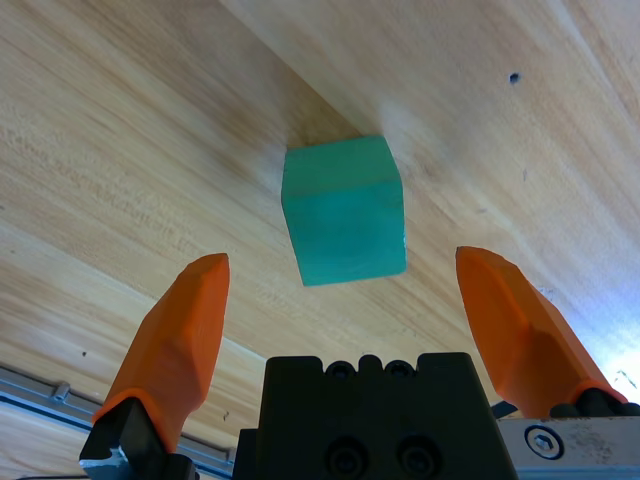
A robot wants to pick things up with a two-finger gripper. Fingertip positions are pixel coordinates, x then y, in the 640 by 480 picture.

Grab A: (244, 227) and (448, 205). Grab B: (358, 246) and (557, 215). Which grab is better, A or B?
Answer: A

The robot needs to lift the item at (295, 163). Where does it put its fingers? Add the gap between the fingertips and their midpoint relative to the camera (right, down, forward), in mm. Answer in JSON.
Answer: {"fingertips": [[268, 208], [419, 184]], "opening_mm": 63, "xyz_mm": [10, -19, 163]}

